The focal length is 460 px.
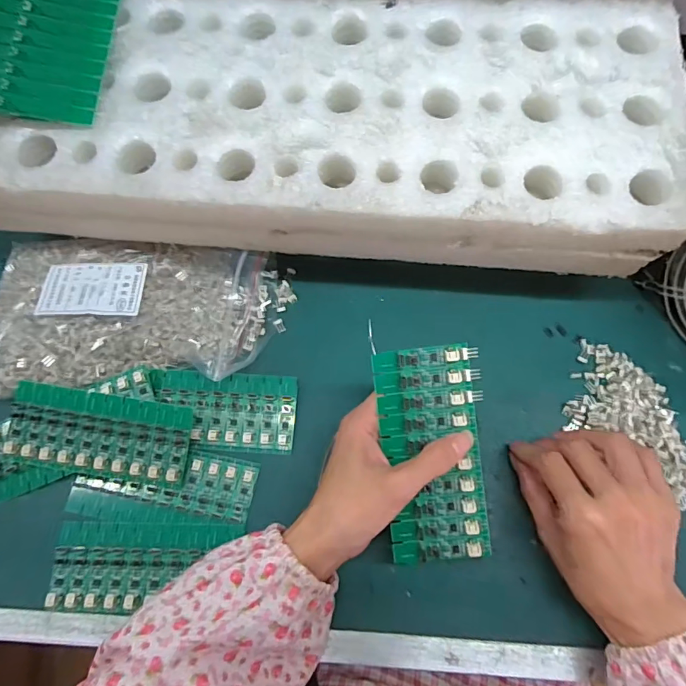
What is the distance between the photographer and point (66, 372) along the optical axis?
1.194ft

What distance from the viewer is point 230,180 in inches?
12.36

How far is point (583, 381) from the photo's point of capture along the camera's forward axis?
0.379 meters

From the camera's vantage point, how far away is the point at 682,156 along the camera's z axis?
313mm

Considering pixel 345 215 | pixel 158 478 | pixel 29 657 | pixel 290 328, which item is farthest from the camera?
pixel 29 657

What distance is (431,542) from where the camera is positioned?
0.974ft

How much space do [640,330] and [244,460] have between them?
35.4cm

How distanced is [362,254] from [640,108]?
21.8cm

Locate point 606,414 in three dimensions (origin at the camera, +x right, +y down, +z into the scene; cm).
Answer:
(20.8, 5.7, 36.2)

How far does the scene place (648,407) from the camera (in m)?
0.359

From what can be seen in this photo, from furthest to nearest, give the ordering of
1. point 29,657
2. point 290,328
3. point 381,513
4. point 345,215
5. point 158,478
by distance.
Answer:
point 29,657 > point 290,328 > point 158,478 > point 345,215 > point 381,513

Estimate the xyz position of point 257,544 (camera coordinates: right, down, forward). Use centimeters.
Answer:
(-5.4, 12.7, 28.4)

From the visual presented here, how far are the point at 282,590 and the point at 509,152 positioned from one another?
32.0cm

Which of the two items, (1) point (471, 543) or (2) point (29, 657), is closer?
(1) point (471, 543)

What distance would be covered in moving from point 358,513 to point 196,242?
249mm

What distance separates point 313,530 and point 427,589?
0.111 metres

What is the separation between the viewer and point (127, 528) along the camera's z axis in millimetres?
344

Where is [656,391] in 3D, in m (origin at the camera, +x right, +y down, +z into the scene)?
(0.250, 0.039, 0.367)

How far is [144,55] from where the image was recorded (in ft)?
1.129

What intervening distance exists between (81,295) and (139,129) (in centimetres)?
13.5

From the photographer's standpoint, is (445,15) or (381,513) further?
(445,15)

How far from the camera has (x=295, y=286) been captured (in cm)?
42.1

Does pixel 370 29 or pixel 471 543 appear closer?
pixel 471 543
